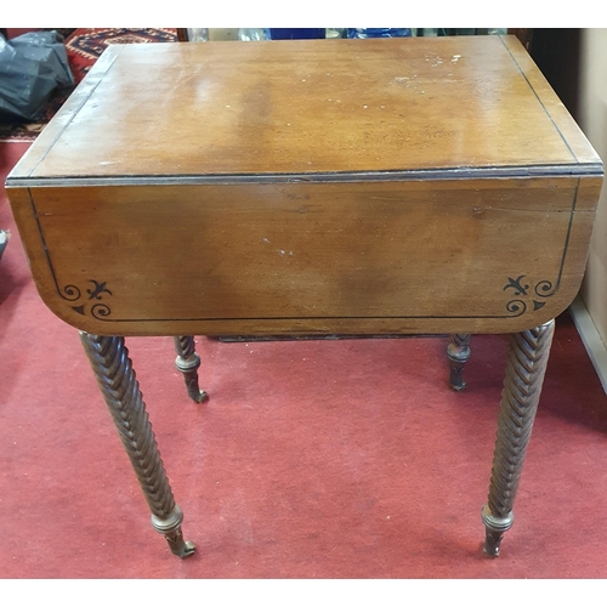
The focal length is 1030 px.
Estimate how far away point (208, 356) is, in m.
2.501
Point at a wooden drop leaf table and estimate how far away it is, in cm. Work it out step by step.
Position in the image: (312, 211)
Edge pixels: (16, 216), (594, 211)
Size in pixels = sqrt((594 - 16)^2 + (216 - 211)^2) = 578 px
Real size ≈ 85.7 cm
Depth = focal length * real size / size in pixels = 1030 * 85.7 / 578 = 152.7 cm
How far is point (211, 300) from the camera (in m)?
1.550
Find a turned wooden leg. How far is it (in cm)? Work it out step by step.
Position in the image: (514, 427)
Edge pixels: (489, 554), (540, 325)
Size in pixels = sqrt((540 - 489)^2 + (554 - 325)^2) = 235 px
Real size ≈ 38.6 cm
Depth = focal length * real size / size in pixels = 1030 * 38.6 / 235 = 169.2 cm
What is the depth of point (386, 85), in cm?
167.6
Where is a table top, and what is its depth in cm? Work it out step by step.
Position in the image: (311, 114)
Edge pixels: (34, 143), (563, 109)
Size in pixels = sqrt((563 - 34)^2 + (143 - 109)^2) = 530 px
Real size ≈ 82.3 cm
Depth = focal length * real size / size in pixels = 1030 * 82.3 / 530 = 159.9 cm
